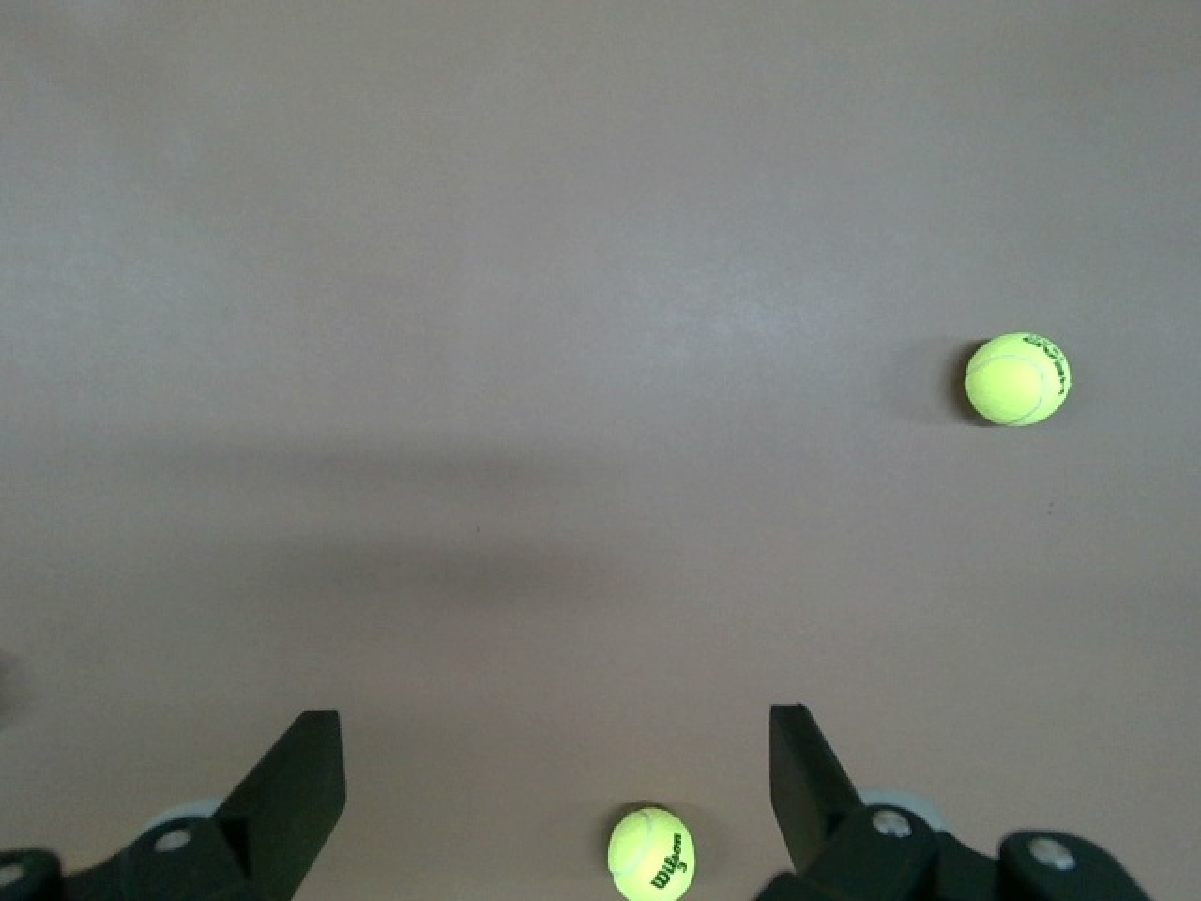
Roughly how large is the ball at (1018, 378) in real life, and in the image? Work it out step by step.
Physical size: about 6.4 cm
Edge pixels: (1018, 333), (1018, 425)
Apparent size = 425 - 333 = 92 px
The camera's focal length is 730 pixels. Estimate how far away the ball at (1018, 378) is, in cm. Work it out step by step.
Depth = focal length * physical size / apparent size = 730 * 6.4 / 92 = 50.8 cm
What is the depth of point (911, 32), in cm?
51.3
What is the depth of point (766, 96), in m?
0.520
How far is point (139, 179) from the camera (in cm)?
52.9
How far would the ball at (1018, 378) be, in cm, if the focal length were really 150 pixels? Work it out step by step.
Depth = focal length * physical size / apparent size = 150 * 6.4 / 92 = 10.4 cm
